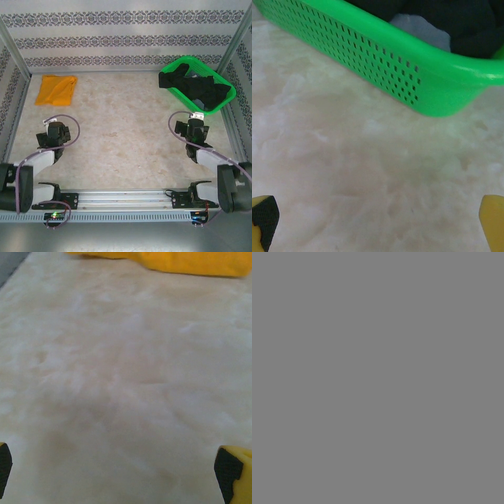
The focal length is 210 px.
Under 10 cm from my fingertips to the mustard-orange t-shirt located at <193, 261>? no
